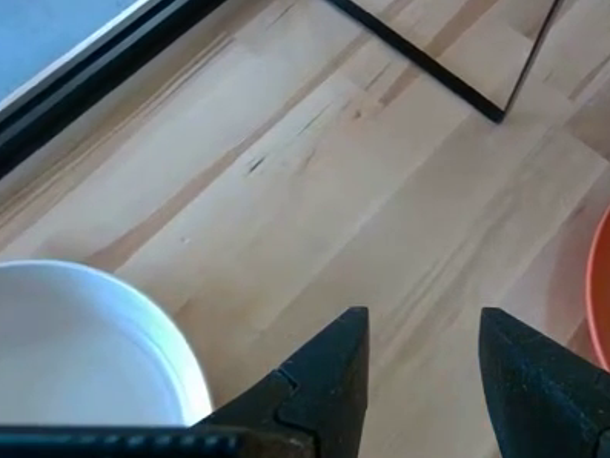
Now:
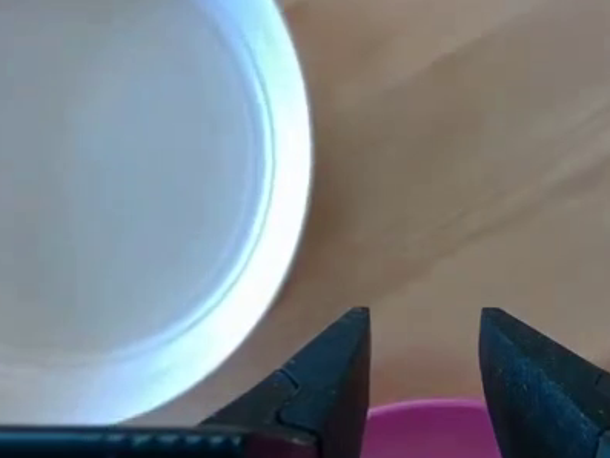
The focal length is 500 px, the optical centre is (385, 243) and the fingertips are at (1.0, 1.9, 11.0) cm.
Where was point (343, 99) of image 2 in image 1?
[228, 355]
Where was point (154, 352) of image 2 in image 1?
out of view
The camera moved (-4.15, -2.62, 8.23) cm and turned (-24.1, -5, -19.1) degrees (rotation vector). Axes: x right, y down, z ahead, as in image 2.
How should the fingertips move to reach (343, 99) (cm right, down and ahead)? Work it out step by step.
In image 1: (228, 355)
Lens distortion: small
With the camera's turn undone = (228, 355) rotated by (24.1, 5, 19.1) degrees = (280, 95)
Disparity in x = 280 − 343 = -63 px
Pixels from centre = 280 − 385 = -105 px
Depth = (focal length × move right − pixels from centre × move ahead) ÷ disparity = (500 × (-4.15) − (-105) × 8.23) ÷ (-63) = (-2075 − (-864.15)) ÷ (-63) = -1210.85 ÷ (-63) = 19.2 cm
Right of the camera = (x − centre x) × depth ÷ focal length = (343 − 385) × 19.2 ÷ 500 = -1.6 cm
Down from the camera = (y − centre y) × depth ÷ focal length = (99 − 243) × 19.2 ÷ 500 = -5.5 cm
Offset = (right, down, depth) − fingertips = (-1.6, -5.5, 19.2) − (1.0, 1.9, 11.0) = (-2.6, -7.4, 8.2) cm
Between the fingers? no
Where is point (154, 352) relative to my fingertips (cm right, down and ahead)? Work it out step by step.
In image 1: out of view, so can't triangulate
Estimated depth ≈ 19.7 cm
Right of the camera = (x − centre x) × depth ÷ focal length = (154 − 385) × 19.7 ÷ 500 = -9.1 cm
Down from the camera = (y − centre y) × depth ÷ focal length = (352 − 243) × 19.7 ÷ 500 = 4.3 cm
Offset = (right, down, depth) − fingertips = (-9.1, 4.3, 19.7) − (1.0, 1.9, 11.0) = (-10.1, 2.4, 8.7) cm
Between the fingers? no
